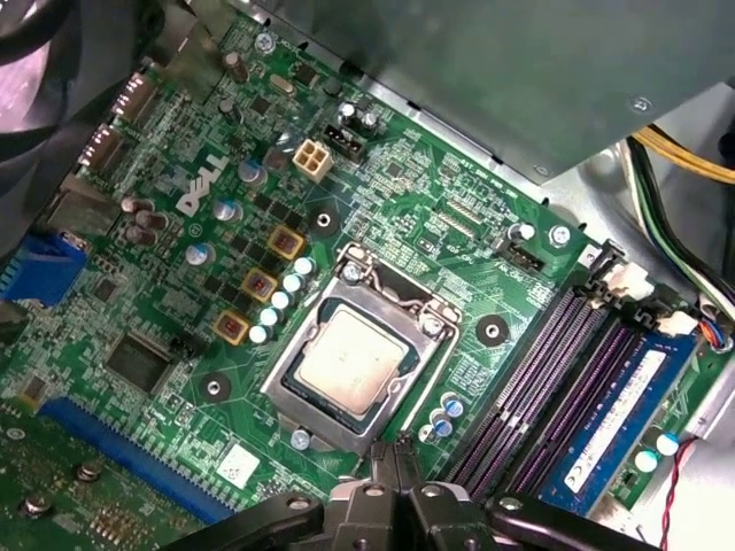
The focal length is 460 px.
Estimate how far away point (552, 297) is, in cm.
17.0
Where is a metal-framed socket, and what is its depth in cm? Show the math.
Pixel: (295, 402)
Endpoints: (310, 437), (410, 278)
Apparent span = √((410 - 310)² + (437 - 278)²) = 188 px
Physical span ≈ 7.0 cm
Depth = focal length × physical span / apparent span = 460 × 7.0 / 188 = 17.1 cm
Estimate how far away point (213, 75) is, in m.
0.167
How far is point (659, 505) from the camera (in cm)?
17.2
